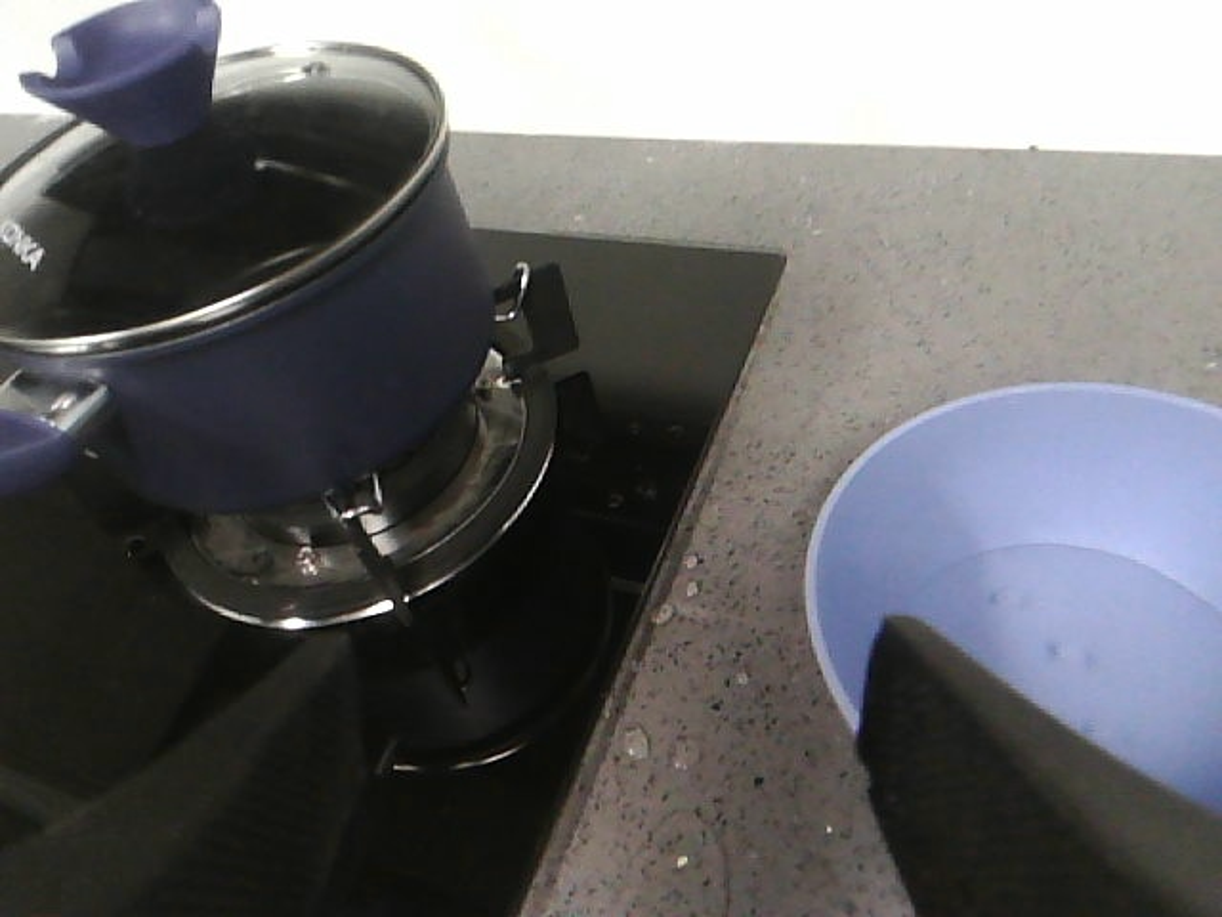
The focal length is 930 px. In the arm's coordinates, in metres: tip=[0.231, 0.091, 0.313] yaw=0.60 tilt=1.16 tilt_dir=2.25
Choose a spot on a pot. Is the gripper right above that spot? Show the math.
Pot: at (249, 291)
Spot straight below the gripper: below the picture
Error right in the picture: about -0.105 m
Error up in the picture: about 0.153 m
Picture right, in the arm's axes = (cos(yaw), sin(yaw)) = (cos(0.60), sin(0.60)) = (0.825, 0.565)
Picture up, in the arm's axes = (-sin(yaw), cos(yaw)) = (-0.565, 0.825)
Move = error right * picture right + error up * picture up = -0.105 * (0.825, 0.565) + 0.153 * (-0.565, 0.825) = (-0.173, 0.067) m
Target = tip + move = (0.231, 0.091) + (-0.173, 0.067) = (0.058, 0.158) m
Distance to move = sqrt((-0.173)^2 + 0.067^2) = 0.186 m
Lined up (within 0.02 m)? 0.186 >= 0.02, so no
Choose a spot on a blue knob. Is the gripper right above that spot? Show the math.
Blue knob: at (134, 65)
Spot straight below the gripper: below the picture
Error right in the picture: about -0.138 m
Error up in the picture: about 0.220 m
Picture right, in the arm's axes = (cos(yaw), sin(yaw)) = (cos(0.60), sin(0.60)) = (0.825, 0.565)
Picture up, in the arm's axes = (-sin(yaw), cos(yaw)) = (-0.565, 0.825)
Move = error right * picture right + error up * picture up = -0.138 * (0.825, 0.565) + 0.220 * (-0.565, 0.825) = (-0.238, 0.104) m
Target = tip + move = (0.231, 0.091) + (-0.238, 0.104) = (-0.007, 0.195) m
Distance to move = sqrt((-0.238)^2 + 0.104^2) = 0.260 m
Lined up (within 0.02 m)? 0.260 >= 0.02, so no
